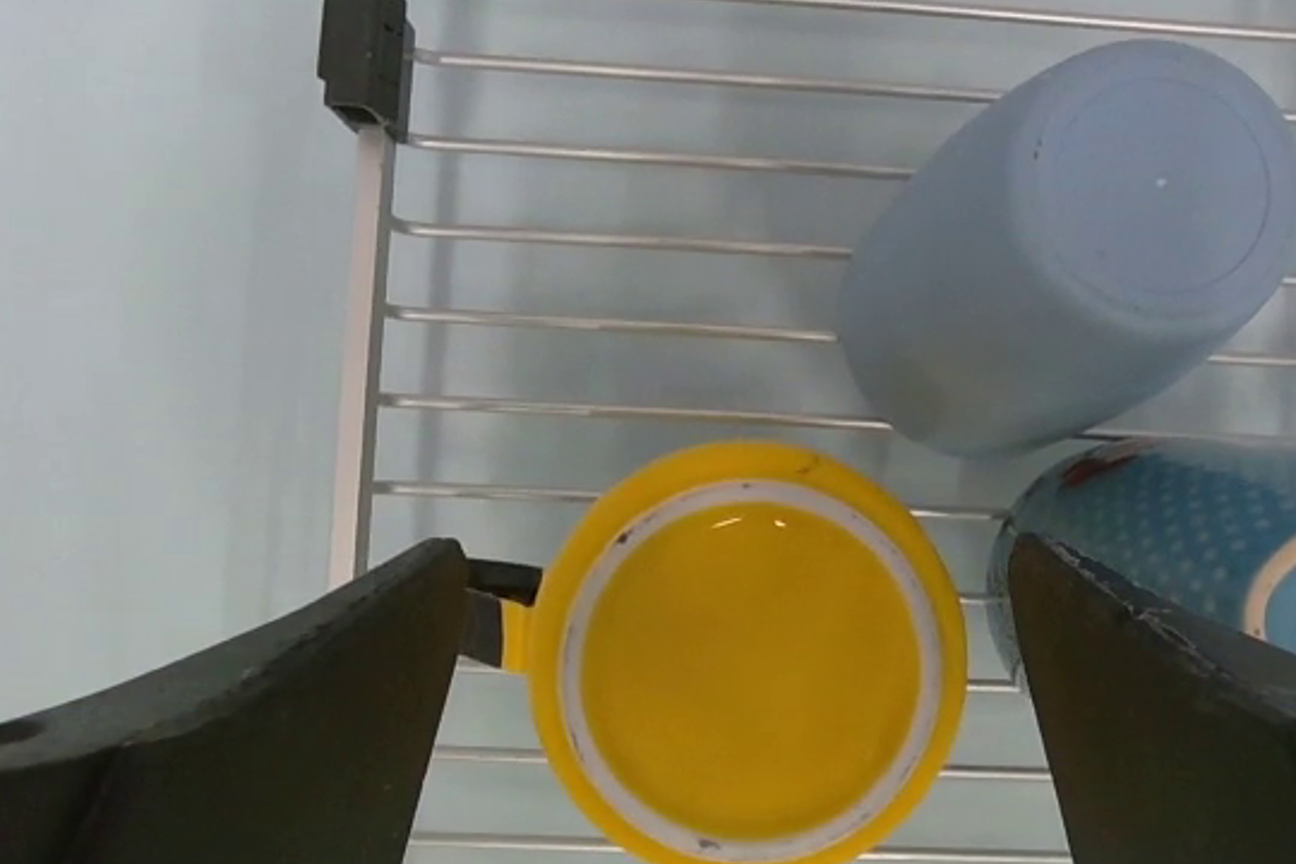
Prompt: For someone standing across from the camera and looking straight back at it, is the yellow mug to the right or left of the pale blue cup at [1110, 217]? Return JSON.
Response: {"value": "right"}

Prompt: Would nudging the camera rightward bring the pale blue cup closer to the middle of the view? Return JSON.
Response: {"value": "yes"}

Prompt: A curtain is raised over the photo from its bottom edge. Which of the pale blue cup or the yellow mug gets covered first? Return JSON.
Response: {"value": "the yellow mug"}

